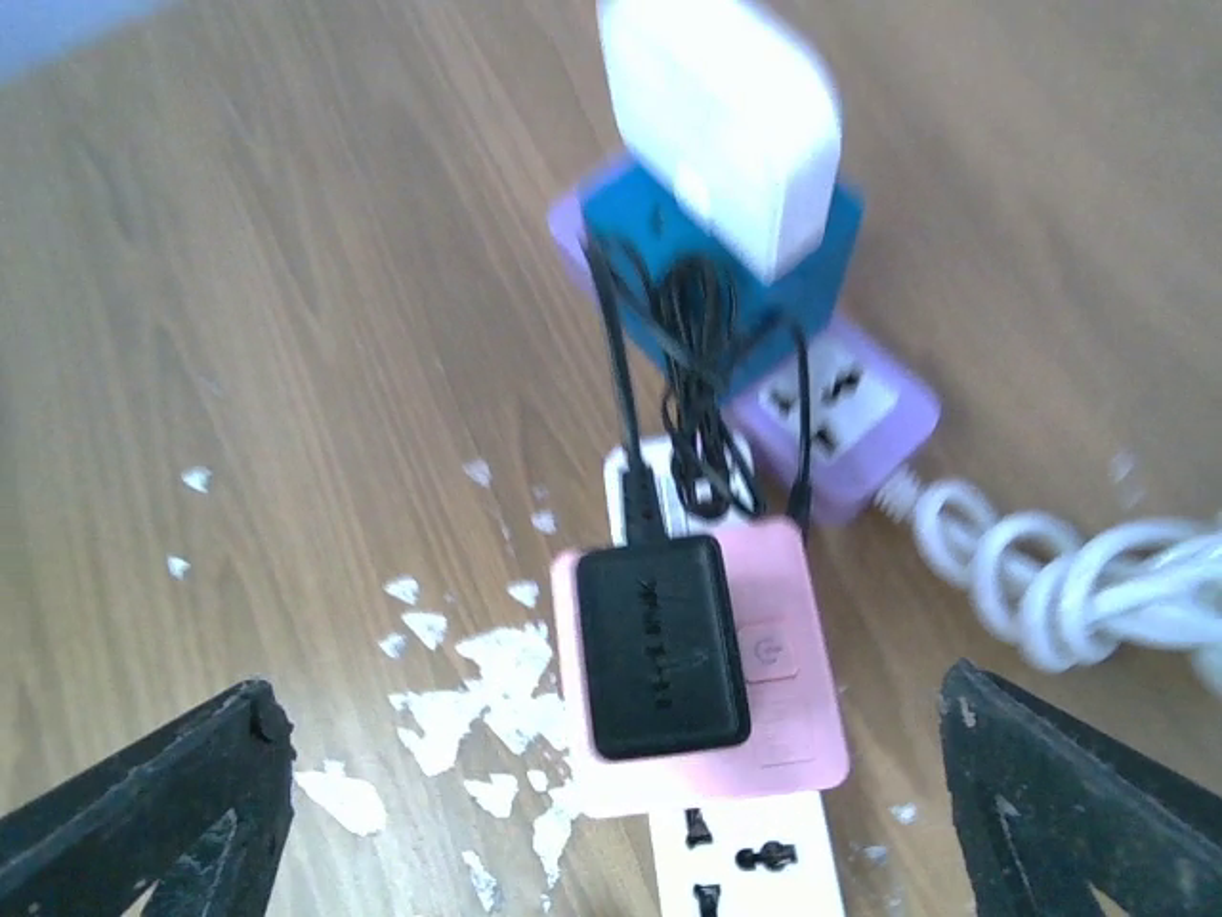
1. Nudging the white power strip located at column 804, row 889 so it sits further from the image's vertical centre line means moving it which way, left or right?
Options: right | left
right
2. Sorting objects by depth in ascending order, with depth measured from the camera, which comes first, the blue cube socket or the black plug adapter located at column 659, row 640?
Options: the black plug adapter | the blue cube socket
the black plug adapter
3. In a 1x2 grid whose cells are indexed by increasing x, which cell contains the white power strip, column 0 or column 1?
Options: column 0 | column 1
column 1
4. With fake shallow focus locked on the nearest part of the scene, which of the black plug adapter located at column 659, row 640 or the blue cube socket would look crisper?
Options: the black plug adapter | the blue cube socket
the black plug adapter
